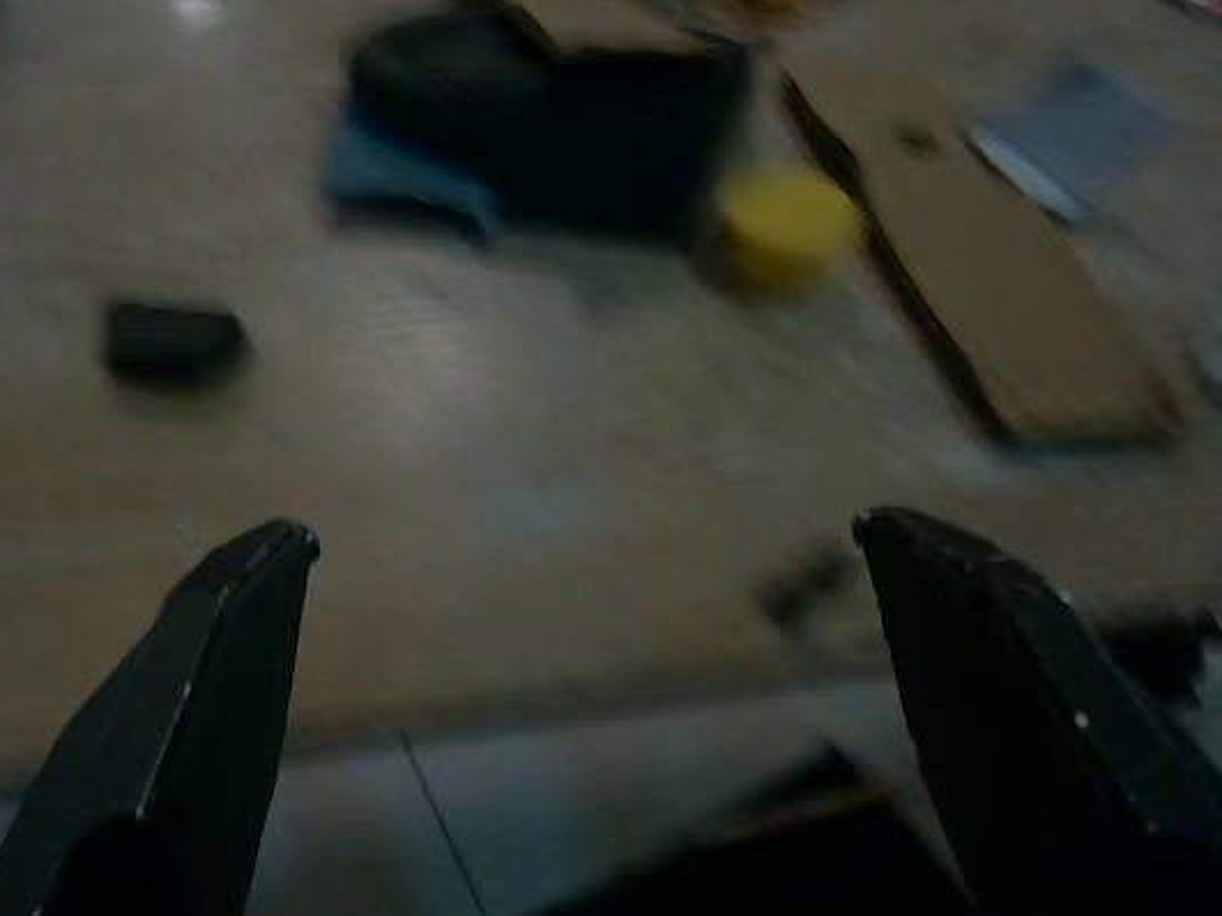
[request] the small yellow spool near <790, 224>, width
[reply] 3 centimetres
